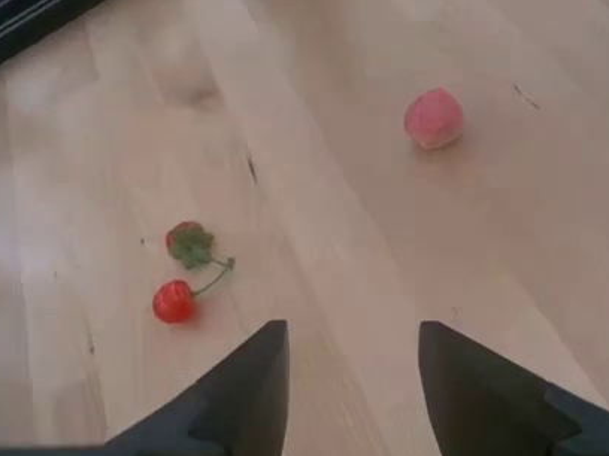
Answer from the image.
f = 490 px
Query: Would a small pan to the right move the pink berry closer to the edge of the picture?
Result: no
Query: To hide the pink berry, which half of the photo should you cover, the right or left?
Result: right
